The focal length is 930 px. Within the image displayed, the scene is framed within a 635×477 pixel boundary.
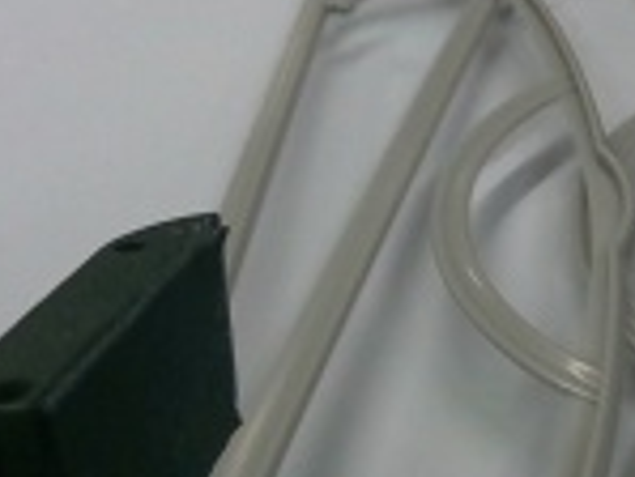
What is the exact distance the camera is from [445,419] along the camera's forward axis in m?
0.217

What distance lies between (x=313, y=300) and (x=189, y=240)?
6.06 inches

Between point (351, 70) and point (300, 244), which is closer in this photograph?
point (300, 244)

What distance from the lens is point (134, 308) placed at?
0.268 ft

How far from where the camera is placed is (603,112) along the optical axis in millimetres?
295

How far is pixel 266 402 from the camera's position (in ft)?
0.732

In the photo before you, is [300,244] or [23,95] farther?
[23,95]

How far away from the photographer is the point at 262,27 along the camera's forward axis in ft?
1.184

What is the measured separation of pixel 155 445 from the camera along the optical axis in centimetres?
8.5

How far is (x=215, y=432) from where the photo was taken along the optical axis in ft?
0.319

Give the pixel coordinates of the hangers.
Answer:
(556, 330)

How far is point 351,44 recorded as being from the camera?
0.345 meters

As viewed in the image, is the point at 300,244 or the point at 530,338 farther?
the point at 300,244

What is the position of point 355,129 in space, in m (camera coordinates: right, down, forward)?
(0.013, -0.036, 0.306)

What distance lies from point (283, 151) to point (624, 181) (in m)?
0.109

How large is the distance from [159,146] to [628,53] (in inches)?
6.47

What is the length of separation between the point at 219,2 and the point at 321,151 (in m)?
0.112

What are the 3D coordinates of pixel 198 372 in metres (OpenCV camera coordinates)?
(-0.011, 0.013, 0.093)
